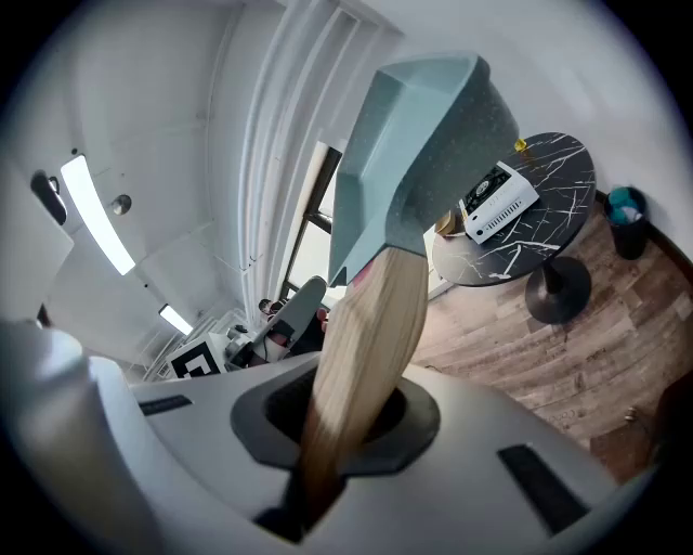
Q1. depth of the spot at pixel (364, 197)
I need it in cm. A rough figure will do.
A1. Maybe 19 cm.

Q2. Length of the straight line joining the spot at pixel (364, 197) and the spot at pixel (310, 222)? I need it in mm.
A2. Somewhere around 2083 mm.

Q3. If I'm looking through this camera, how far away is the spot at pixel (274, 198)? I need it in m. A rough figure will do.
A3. The spot at pixel (274, 198) sits about 1.60 m away.

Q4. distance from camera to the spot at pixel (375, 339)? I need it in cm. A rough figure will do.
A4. Maybe 5 cm.

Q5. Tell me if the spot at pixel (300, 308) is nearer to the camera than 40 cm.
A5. yes

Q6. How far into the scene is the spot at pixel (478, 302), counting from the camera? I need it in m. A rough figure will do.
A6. I'd estimate 1.10 m.

